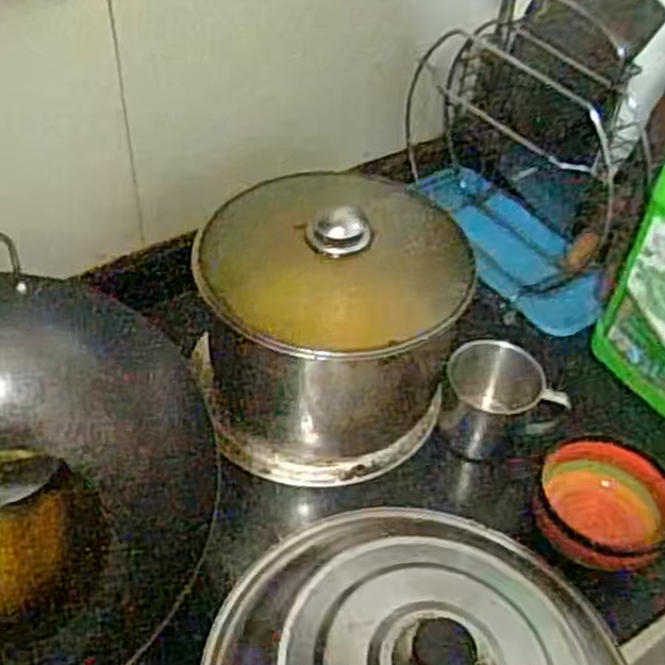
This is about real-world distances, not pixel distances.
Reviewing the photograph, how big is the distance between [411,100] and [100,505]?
1.846ft

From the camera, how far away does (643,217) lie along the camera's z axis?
32.34 inches

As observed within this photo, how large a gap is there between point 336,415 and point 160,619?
0.229 meters

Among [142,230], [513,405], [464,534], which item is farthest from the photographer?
[142,230]

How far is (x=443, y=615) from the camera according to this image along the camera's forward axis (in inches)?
23.64

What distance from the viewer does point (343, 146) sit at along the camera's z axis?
971 mm

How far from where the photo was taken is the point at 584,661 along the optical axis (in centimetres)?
61.8

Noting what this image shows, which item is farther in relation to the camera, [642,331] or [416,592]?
[642,331]

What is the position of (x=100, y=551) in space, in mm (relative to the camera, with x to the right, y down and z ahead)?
(-176, 166, 627)

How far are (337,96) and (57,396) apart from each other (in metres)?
0.451

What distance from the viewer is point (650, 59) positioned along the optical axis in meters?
0.892

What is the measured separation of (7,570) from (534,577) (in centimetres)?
39.7

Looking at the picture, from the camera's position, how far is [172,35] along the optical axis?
76.8 centimetres

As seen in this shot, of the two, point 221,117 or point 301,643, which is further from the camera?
point 221,117

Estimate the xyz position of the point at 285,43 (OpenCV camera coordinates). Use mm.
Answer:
(-48, -284, 852)

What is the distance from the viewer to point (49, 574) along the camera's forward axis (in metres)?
0.611

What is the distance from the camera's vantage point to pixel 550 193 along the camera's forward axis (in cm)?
93.9

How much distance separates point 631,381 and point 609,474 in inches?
5.22

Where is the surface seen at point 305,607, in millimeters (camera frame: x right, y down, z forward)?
(-20, 201, 618)

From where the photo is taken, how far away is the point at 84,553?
62.4 cm

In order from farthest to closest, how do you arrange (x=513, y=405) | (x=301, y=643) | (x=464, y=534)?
(x=513, y=405) → (x=464, y=534) → (x=301, y=643)

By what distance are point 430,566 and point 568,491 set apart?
0.179 m

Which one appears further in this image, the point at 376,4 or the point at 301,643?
the point at 376,4
